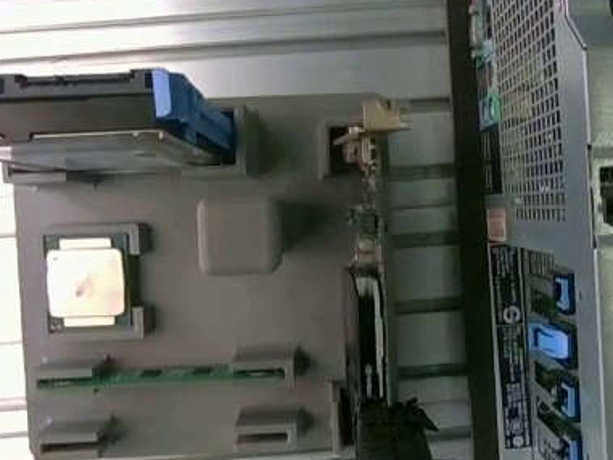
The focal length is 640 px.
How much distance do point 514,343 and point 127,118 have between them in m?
0.247

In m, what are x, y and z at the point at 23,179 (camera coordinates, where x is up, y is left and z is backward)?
(0.027, 0.148, -0.345)

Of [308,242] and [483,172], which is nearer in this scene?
[483,172]

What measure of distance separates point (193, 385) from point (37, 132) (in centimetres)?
19.7

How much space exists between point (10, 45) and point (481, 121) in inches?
10.98

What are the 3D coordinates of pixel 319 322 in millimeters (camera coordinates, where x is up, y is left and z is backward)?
(-55, -8, -378)

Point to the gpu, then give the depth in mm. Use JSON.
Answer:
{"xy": [366, 303], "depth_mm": 298}

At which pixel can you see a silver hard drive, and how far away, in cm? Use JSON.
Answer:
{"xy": [58, 110], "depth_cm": 22.6}

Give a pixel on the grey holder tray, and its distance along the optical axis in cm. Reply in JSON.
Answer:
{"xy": [187, 320], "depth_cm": 37.9}

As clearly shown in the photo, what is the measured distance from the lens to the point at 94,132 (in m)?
0.226

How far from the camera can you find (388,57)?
372 millimetres

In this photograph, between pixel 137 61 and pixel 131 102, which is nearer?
pixel 131 102

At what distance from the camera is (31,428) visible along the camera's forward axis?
0.385m

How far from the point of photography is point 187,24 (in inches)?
14.94

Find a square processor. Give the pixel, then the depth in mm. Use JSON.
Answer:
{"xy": [90, 282], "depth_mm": 364}

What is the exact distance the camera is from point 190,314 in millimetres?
378

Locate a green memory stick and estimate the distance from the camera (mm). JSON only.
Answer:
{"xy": [155, 375], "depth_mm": 364}

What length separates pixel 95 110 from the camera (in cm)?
22.5

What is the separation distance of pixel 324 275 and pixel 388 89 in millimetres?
117

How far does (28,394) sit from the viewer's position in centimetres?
37.6

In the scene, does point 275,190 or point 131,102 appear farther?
point 275,190

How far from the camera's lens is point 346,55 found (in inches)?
14.72
